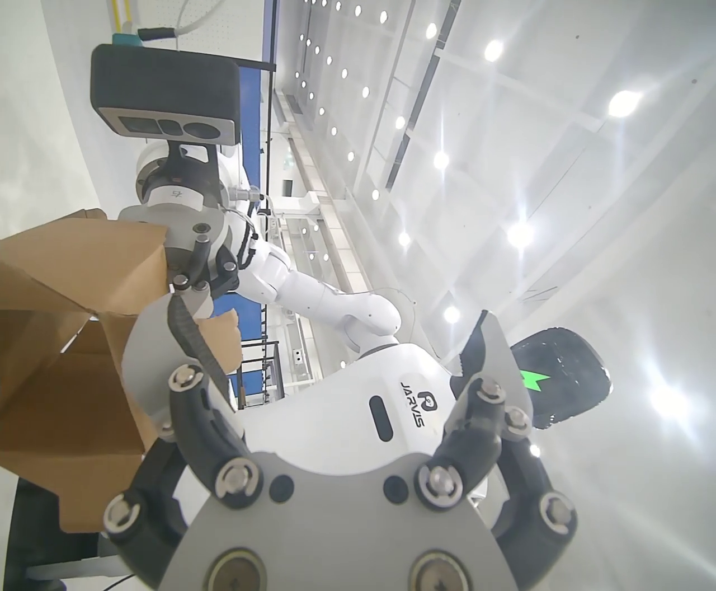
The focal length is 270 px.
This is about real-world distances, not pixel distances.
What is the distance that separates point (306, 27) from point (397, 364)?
9.422 meters

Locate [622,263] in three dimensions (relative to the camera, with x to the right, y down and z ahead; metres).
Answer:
(3.378, -0.441, 3.001)

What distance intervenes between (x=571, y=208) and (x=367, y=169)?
4300 millimetres

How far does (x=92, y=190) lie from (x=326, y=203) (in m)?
7.298

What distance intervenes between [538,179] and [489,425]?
4764 mm

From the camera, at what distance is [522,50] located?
334.2 cm

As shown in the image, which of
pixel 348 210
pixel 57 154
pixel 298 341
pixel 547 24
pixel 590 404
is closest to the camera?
pixel 57 154

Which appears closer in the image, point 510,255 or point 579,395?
point 579,395

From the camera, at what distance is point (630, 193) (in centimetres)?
289.9

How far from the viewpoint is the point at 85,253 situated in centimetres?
11.3

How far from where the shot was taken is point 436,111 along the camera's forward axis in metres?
4.607

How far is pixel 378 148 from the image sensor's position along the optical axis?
597.2 cm

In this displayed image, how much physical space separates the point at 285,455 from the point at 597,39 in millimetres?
5030

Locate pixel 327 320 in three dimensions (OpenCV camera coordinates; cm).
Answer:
(-3.3, 4.5, 61.2)

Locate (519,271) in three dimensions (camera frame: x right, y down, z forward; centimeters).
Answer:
(271.5, -44.1, 401.9)

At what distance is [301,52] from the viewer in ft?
23.006

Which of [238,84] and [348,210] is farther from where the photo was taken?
[348,210]

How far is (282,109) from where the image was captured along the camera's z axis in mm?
7697

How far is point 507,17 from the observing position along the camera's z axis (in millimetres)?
3352

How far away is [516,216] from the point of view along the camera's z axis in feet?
12.842

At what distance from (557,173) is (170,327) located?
186.16 inches

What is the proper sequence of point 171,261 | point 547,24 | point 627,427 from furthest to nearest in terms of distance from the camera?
point 547,24 → point 627,427 → point 171,261

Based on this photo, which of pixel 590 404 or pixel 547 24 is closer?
pixel 590 404
